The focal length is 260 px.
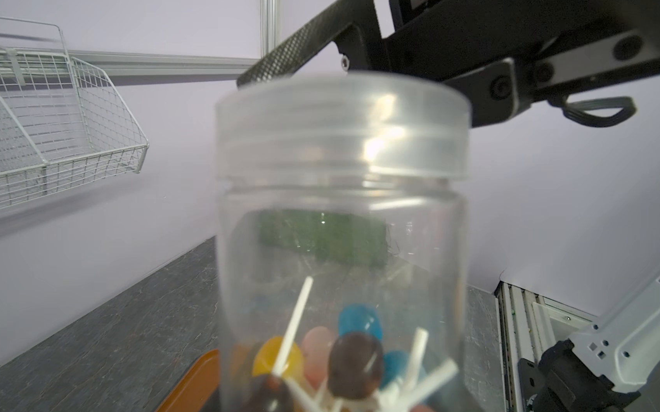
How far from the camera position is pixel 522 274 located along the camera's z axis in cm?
64.4

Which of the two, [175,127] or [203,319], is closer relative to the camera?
[203,319]

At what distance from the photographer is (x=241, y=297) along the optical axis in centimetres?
7.7

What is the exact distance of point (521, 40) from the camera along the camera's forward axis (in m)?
0.071

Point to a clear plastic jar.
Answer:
(340, 238)

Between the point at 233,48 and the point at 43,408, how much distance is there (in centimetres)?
68.9

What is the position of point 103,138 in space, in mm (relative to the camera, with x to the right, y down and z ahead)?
(-374, -105, 438)

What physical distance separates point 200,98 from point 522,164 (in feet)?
2.373

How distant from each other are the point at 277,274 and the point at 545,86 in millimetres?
95

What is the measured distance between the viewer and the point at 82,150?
42.5 cm

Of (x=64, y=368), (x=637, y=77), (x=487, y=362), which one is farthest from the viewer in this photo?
(x=487, y=362)

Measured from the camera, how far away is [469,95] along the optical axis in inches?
3.30

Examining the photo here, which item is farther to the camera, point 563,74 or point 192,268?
point 192,268

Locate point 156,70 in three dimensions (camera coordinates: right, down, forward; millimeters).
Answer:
(-312, -228, 476)

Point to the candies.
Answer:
[344, 374]

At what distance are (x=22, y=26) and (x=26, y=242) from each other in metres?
0.288

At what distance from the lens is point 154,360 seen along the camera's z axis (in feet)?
1.375

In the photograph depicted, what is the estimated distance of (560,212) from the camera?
1.850ft

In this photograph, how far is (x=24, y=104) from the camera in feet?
1.188
